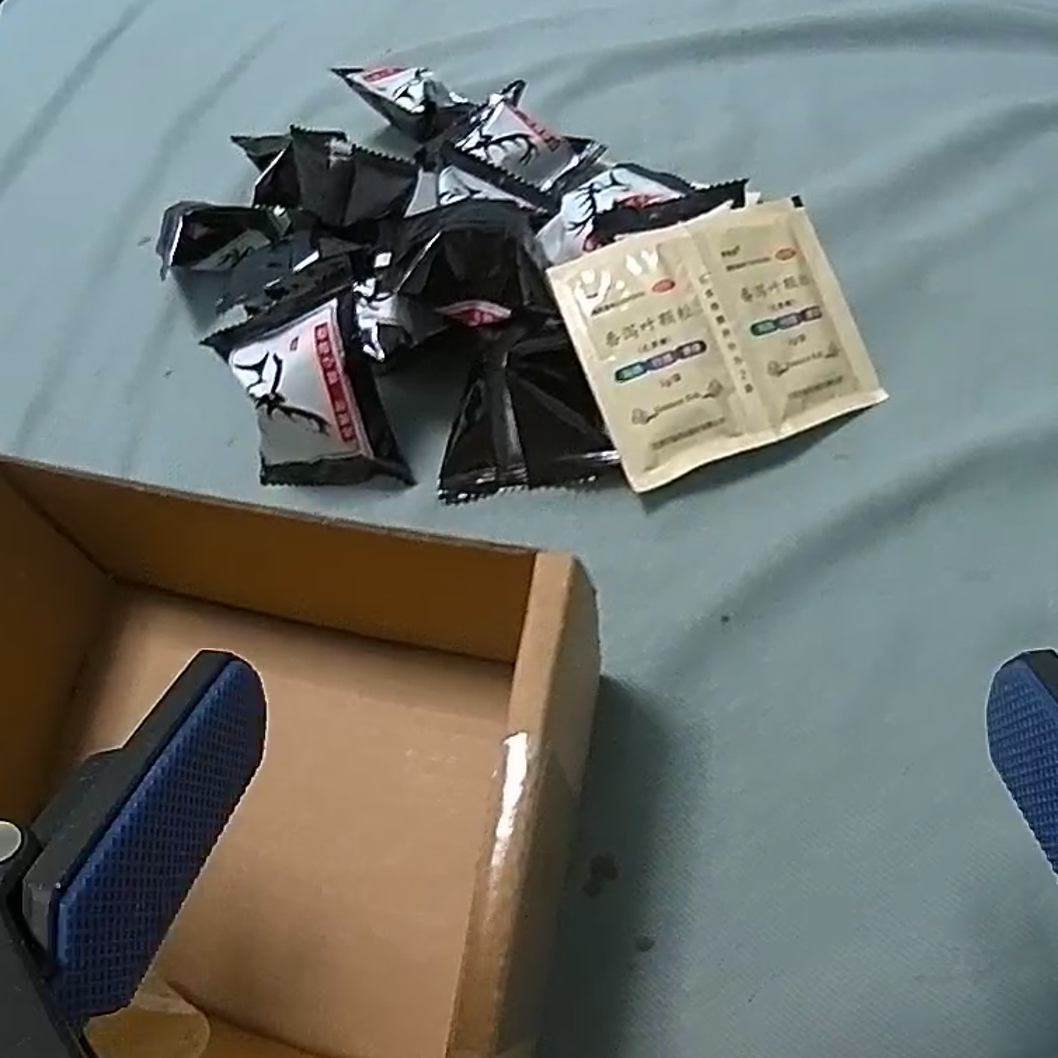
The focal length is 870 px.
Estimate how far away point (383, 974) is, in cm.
17.9
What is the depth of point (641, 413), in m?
0.261
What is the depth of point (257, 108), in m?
0.418
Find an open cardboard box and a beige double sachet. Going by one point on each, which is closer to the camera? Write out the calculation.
Open cardboard box: at (553, 695), depth ≈ 15.8 cm
Beige double sachet: at (721, 344), depth ≈ 26.8 cm
Compare the depths: 15.8 < 26.8
Closer to the camera: open cardboard box
